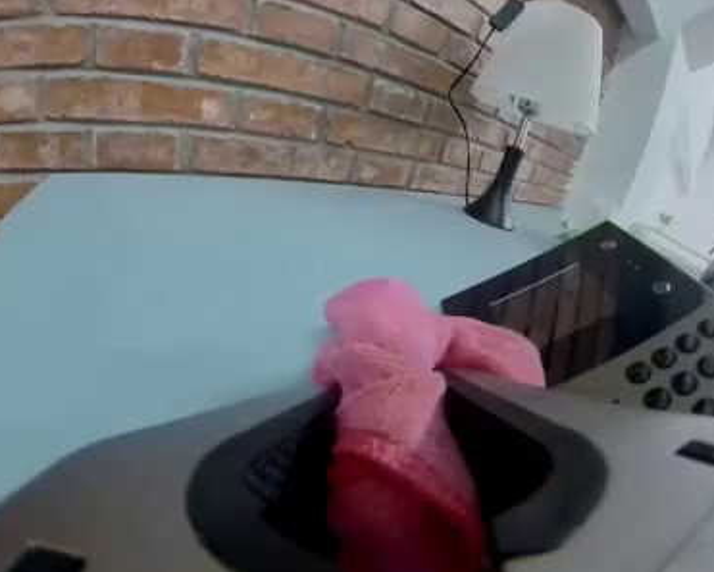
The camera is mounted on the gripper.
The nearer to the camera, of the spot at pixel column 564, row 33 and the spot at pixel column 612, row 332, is the spot at pixel column 612, row 332.
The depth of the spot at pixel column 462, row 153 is 0.506 metres.
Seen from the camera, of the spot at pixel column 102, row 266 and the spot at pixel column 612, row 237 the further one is the spot at pixel column 102, row 266.
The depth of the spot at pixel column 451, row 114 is 0.441 metres.
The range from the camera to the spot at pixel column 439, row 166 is 0.499 metres.
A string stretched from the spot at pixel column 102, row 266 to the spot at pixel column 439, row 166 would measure 0.517 metres.
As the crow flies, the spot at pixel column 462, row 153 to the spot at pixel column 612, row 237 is 0.443 metres.
